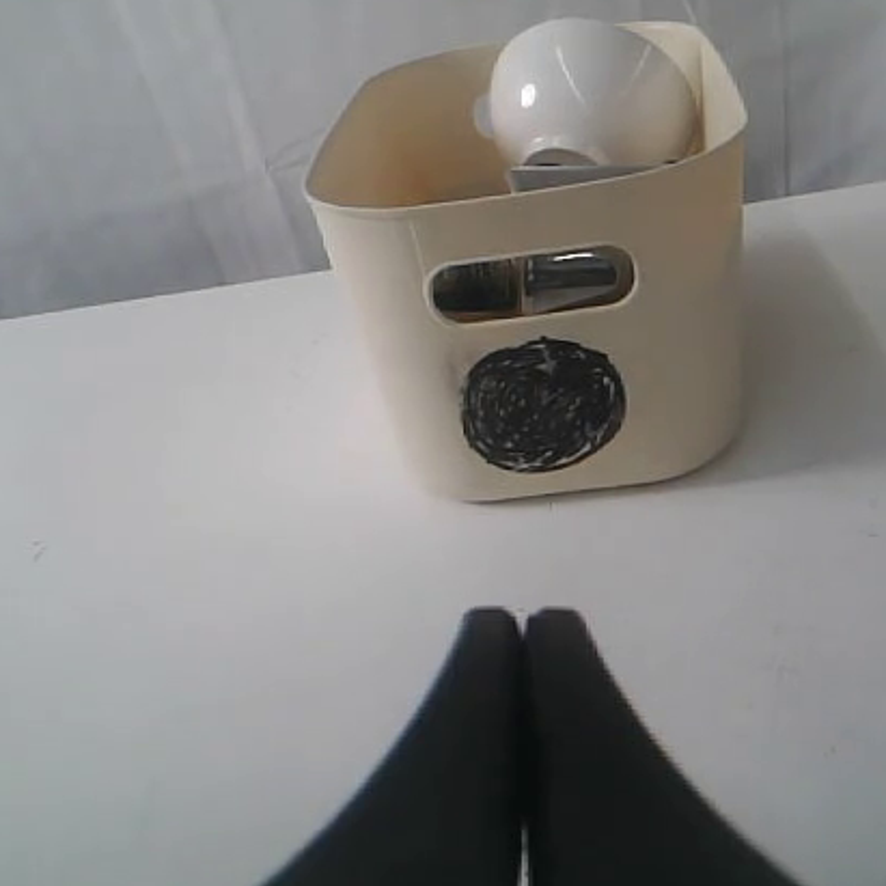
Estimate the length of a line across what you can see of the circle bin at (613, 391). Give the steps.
Physical size ≈ 15.3 cm
Edges: (349, 297), (739, 237)
Apparent size = √((739 − 349)² + (297 − 237)²) = 395 px
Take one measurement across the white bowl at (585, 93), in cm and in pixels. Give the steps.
Physical size ≈ 10.2 cm
Edges: (490, 92), (690, 92)
Apparent size = 690 − 490 = 200 px
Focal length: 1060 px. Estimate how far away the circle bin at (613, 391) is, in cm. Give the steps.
Distance from the camera = focal length × physical size ÷ apparent size = 1060 × 15.3 ÷ 395 = 41.1 cm
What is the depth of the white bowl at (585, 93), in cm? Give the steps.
Distance from the camera = focal length × physical size ÷ apparent size = 1060 × 10.2 ÷ 200 = 54.1 cm
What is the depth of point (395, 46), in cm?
72.5
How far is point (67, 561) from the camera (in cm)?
47.9
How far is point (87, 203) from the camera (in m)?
0.785
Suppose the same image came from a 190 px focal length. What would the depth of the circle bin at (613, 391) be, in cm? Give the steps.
Distance from the camera = focal length × physical size ÷ apparent size = 190 × 15.3 ÷ 395 = 7.4 cm
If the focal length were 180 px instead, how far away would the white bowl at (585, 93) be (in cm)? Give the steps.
Distance from the camera = focal length × physical size ÷ apparent size = 180 × 10.2 ÷ 200 = 9.2 cm
